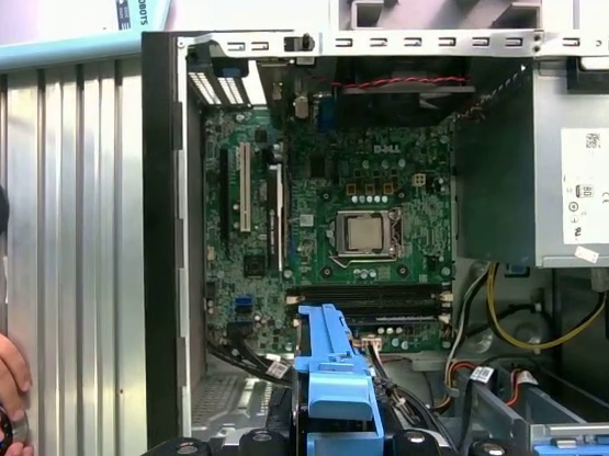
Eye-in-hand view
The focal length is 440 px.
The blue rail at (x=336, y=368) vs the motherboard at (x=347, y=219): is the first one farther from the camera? No.
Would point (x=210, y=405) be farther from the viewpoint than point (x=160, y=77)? Yes.
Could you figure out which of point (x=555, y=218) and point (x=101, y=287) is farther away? point (x=101, y=287)
